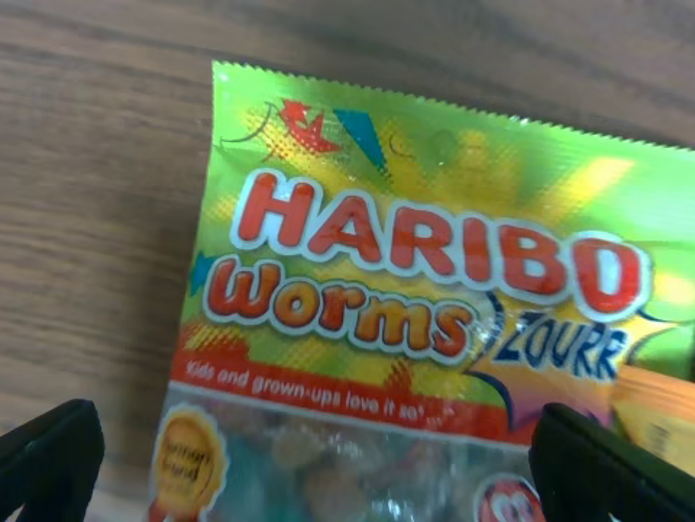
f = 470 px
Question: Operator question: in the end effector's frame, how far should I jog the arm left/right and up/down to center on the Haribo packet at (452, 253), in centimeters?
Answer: Move 3.6 cm to the right and 2.2 cm up.

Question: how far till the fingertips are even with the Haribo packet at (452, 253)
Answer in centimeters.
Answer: I'd say 3.8 cm.

